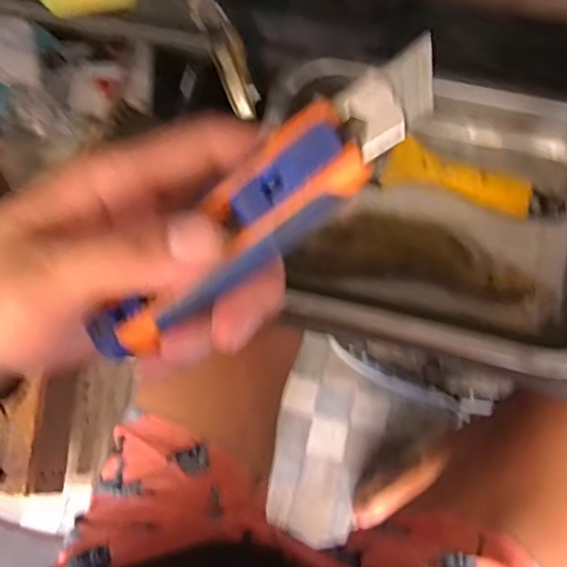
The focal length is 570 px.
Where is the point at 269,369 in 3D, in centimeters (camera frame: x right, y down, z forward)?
(-1.4, 8.7, 58.1)

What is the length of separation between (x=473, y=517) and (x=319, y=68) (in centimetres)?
42.3

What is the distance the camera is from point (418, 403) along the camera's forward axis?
1.092m

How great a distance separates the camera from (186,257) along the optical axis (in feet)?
0.599

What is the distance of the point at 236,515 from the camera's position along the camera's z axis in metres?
0.552

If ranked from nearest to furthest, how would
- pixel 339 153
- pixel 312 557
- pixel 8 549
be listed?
pixel 339 153 → pixel 312 557 → pixel 8 549

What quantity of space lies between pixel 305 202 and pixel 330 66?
0.253 m

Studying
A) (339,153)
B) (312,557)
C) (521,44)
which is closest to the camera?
(339,153)

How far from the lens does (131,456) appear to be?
21.81 inches

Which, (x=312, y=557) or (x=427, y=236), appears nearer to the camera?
(x=427, y=236)

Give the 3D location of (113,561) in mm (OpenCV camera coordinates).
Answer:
(-154, 252, 520)

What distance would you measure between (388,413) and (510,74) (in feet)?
2.576

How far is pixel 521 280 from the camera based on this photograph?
0.412 metres

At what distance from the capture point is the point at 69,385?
0.802 m

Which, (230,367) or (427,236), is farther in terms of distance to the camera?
(230,367)

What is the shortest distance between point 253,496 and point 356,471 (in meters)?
0.513

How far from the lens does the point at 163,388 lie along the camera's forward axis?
56.3 centimetres

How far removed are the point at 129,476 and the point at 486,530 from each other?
33.5 cm

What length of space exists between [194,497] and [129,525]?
6.3 cm

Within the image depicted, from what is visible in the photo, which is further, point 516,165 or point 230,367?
point 230,367

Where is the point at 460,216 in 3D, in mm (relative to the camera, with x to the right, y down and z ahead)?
(133, -50, 432)

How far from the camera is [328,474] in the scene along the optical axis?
1075 millimetres

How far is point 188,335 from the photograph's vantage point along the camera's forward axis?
8.57 inches
